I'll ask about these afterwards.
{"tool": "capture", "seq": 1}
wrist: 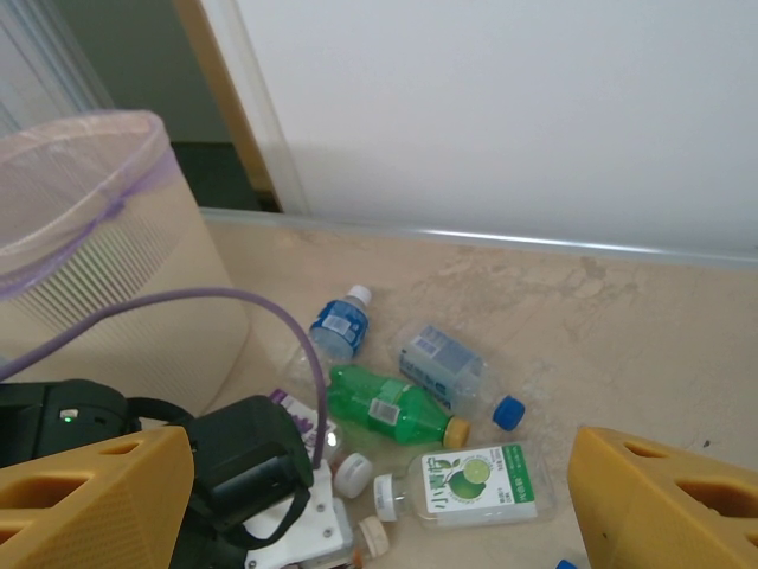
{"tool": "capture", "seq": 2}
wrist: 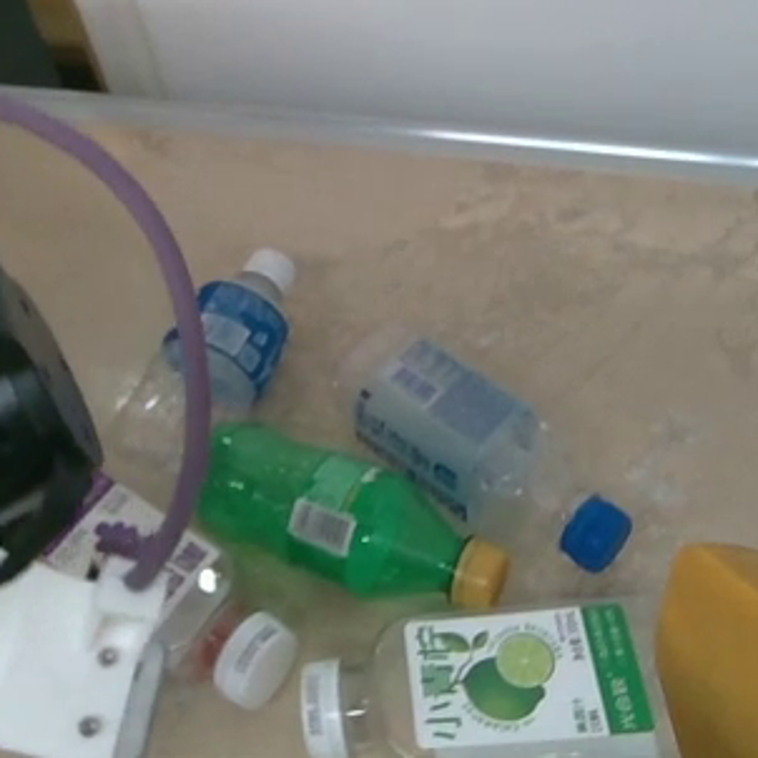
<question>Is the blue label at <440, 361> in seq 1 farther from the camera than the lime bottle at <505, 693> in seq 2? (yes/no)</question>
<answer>Yes</answer>
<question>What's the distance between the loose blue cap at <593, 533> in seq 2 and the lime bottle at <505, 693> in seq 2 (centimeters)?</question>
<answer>About 8.5 cm</answer>
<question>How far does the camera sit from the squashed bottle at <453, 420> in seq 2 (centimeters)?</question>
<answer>About 48.4 cm</answer>
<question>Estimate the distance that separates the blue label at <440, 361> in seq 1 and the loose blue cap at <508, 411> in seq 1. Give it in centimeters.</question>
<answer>About 8.4 cm</answer>
